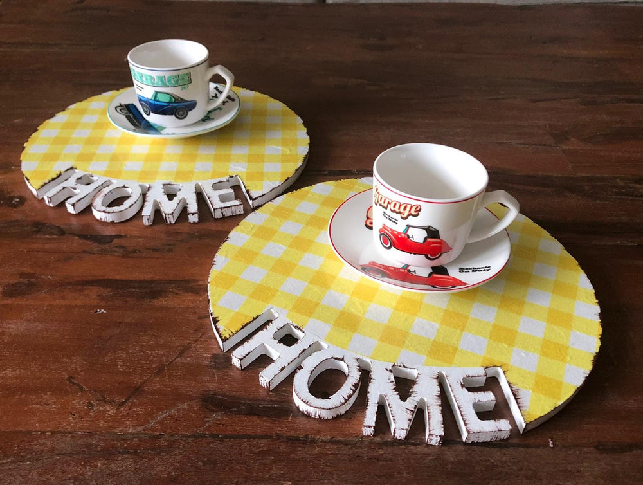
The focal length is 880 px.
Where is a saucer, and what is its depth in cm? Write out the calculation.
Location: (406, 275)
Opposite edges: (329, 235), (501, 270)
Size in the image = √((501 − 329)² + (270 − 235)²) = 176 px
Actual size ≈ 11.7 cm
Distance from the camera = focal length × actual size ÷ size in the image = 880 × 11.7 ÷ 176 = 58.5 cm
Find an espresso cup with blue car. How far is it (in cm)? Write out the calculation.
Location: (176, 82)
Opposite edges: (127, 60), (221, 102)
Size in the image = √((221 − 127)² + (102 − 60)²) = 103 px
Actual size ≈ 8.4 cm
Distance from the camera = focal length × actual size ÷ size in the image = 880 × 8.4 ÷ 103 = 71.8 cm
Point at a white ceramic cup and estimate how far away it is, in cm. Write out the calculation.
Location: (431, 204)
Opposite edges: (373, 205), (516, 201)
Size in the image = √((516 − 373)² + (205 − 201)²) = 143 px
Actual size ≈ 9.4 cm
Distance from the camera = focal length × actual size ÷ size in the image = 880 × 9.4 ÷ 143 = 57.8 cm
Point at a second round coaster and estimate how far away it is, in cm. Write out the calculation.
Location: (163, 162)
Opposite edges: (22, 168), (306, 154)
Size in the image = √((306 − 22)² + (168 − 154)²) = 284 px
Actual size ≈ 22.8 cm
Distance from the camera = focal length × actual size ÷ size in the image = 880 × 22.8 ÷ 284 = 70.6 cm
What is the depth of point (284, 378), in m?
0.54
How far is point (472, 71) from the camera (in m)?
0.91
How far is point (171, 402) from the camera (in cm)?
52.2
